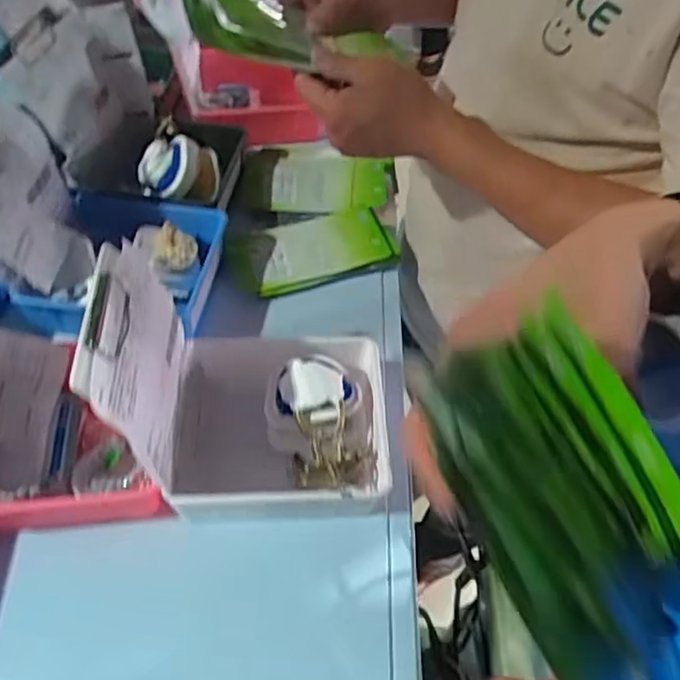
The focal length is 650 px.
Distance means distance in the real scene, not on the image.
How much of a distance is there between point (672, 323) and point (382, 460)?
259mm

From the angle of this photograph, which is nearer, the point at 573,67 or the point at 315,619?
the point at 573,67

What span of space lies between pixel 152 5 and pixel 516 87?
16.31 inches

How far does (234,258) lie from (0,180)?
241mm

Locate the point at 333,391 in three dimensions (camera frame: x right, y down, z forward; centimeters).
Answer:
(-0.5, 4.1, 52.4)

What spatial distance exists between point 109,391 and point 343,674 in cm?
26.6

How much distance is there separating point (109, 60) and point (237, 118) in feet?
0.527

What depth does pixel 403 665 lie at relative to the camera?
474 mm

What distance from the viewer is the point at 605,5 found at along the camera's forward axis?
1.347ft

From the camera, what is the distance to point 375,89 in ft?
1.586

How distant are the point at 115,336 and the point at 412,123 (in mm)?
260

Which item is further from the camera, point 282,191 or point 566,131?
point 282,191

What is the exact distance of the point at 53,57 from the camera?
624mm

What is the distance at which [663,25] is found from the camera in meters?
0.386

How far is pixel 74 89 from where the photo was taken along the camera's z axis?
0.647 meters

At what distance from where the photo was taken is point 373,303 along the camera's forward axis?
69.2 cm

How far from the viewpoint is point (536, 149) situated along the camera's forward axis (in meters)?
0.526

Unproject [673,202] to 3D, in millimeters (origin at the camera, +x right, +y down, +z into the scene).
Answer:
(164, -68, 315)

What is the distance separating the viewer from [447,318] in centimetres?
72.9

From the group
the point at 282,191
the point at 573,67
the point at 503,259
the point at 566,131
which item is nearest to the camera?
the point at 573,67

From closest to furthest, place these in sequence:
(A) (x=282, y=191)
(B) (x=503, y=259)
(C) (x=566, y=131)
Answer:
1. (C) (x=566, y=131)
2. (B) (x=503, y=259)
3. (A) (x=282, y=191)

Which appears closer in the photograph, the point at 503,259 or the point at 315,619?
the point at 315,619

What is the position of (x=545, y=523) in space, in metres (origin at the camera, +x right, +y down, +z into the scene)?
(0.064, 0.057, 0.203)
